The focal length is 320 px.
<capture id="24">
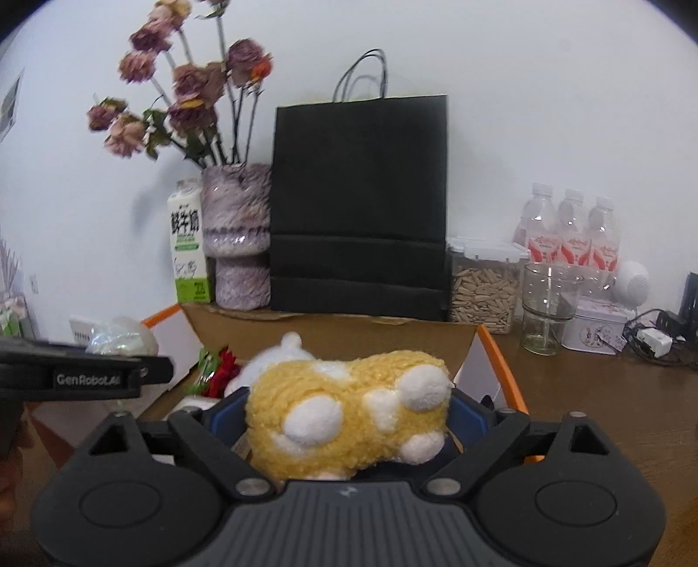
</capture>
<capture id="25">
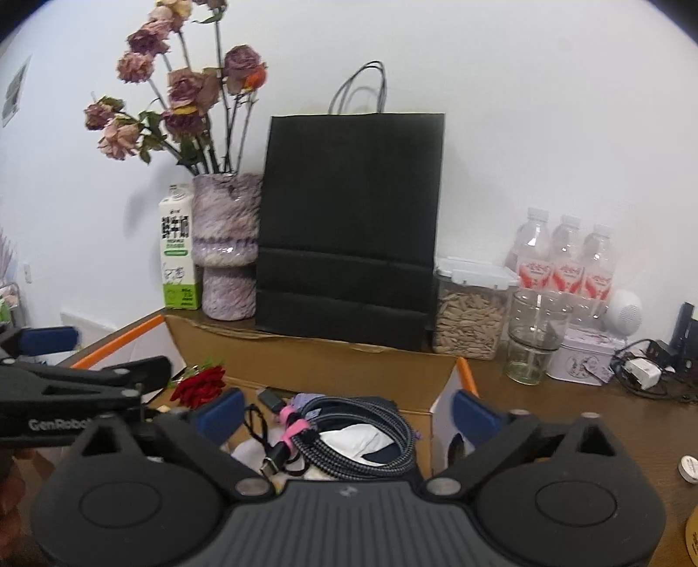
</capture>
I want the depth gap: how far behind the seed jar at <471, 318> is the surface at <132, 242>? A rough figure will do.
Roughly 25 cm.
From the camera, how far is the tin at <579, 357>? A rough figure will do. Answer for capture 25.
Roughly 37 cm.
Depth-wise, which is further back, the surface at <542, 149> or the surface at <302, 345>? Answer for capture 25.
The surface at <542, 149>.
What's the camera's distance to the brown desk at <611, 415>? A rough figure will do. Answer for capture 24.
Roughly 25 cm.
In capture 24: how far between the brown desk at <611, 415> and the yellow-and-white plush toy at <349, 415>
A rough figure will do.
Roughly 31 cm.
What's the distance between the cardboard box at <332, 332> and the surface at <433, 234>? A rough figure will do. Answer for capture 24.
Roughly 19 cm.
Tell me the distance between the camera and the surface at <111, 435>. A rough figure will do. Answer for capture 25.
Roughly 7 cm.
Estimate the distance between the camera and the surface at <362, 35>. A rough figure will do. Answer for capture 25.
Roughly 41 cm.
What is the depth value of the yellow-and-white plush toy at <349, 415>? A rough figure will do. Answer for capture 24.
Roughly 11 cm.
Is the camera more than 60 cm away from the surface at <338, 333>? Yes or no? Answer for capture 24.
No.
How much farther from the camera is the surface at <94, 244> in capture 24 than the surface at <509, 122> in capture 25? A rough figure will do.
32 cm.
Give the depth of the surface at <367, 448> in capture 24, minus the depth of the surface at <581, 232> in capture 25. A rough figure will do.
-31 cm.
